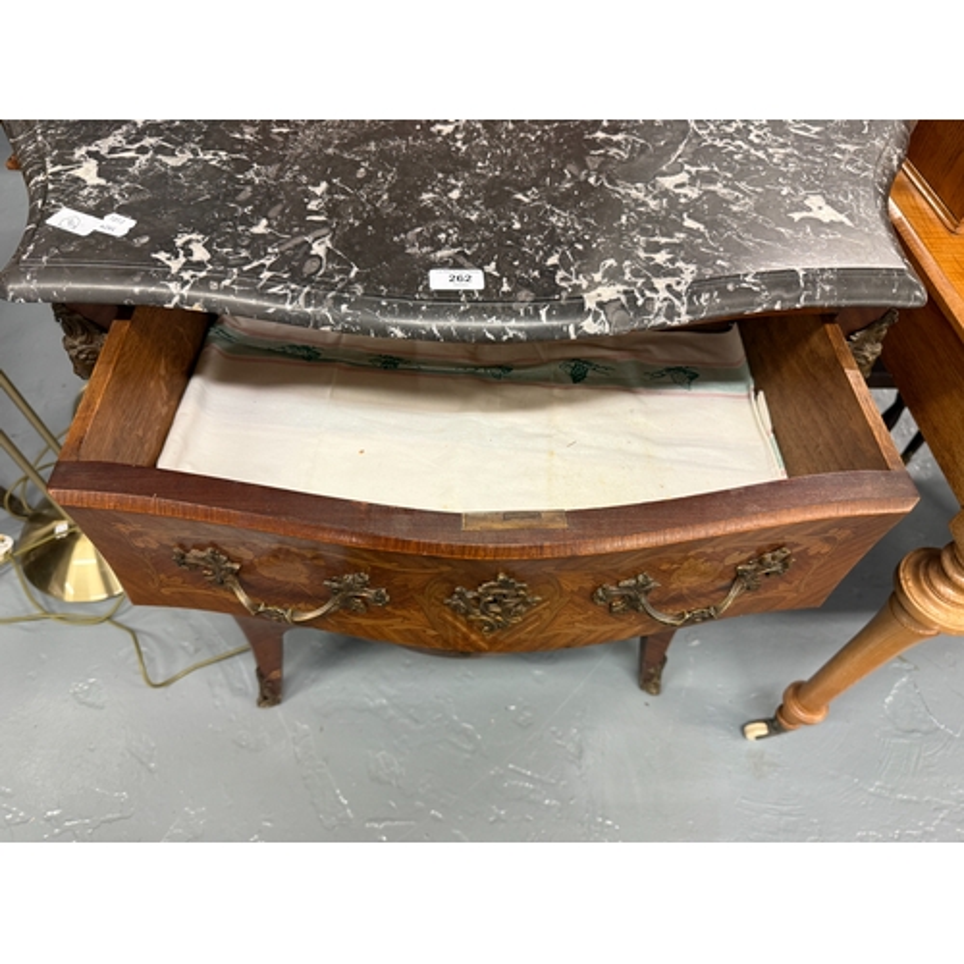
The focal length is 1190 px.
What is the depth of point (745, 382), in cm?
104.1
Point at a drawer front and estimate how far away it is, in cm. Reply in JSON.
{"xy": [479, 585], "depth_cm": 84.7}
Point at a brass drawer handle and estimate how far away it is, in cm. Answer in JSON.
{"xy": [278, 614], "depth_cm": 92.0}
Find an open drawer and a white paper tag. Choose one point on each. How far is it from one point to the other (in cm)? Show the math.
Open drawer: at (484, 552), depth ≈ 79.7 cm
White paper tag: at (91, 222), depth ≈ 84.5 cm
Gap across the image ≈ 36.3 cm
Depth gap = 84.5 − 79.7 = 4.8 cm
Distance = √(gap across the image² + depth gap²) = √(36.3² + 4.8²) = 36.6 cm
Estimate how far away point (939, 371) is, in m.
0.924
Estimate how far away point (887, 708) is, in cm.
121.4
